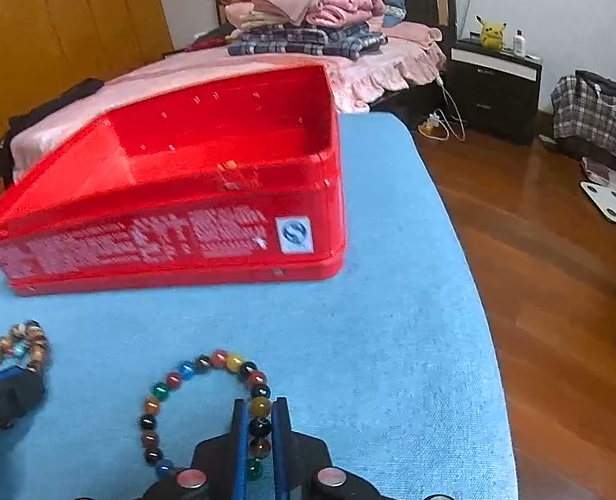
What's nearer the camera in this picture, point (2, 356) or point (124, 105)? Point (2, 356), it seems.
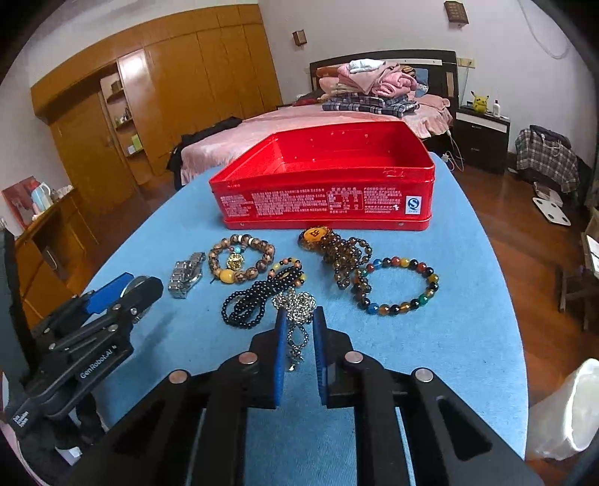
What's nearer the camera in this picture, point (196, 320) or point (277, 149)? Point (196, 320), it seems.
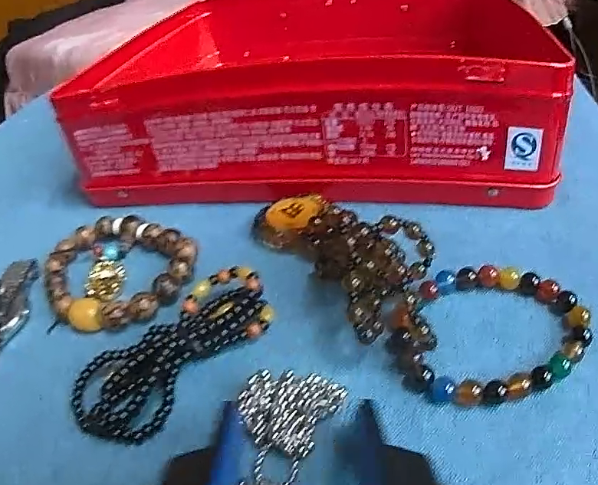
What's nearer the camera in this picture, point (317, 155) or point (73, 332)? Point (73, 332), it seems.
